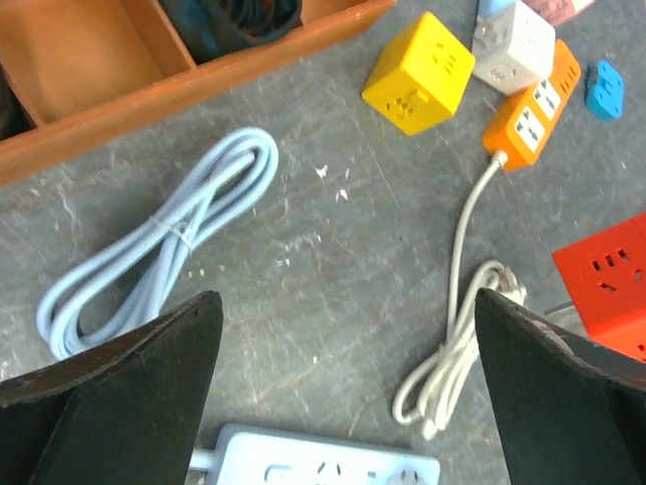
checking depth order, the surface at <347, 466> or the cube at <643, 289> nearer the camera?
Looks like the cube at <643, 289>.
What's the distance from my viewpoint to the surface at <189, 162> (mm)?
Close to 295 mm.
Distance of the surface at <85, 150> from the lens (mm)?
It's roughly 265 mm from the lens.
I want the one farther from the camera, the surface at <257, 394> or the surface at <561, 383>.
It would be the surface at <257, 394>.
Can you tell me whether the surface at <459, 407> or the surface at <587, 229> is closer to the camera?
It looks like the surface at <459, 407> is nearer.
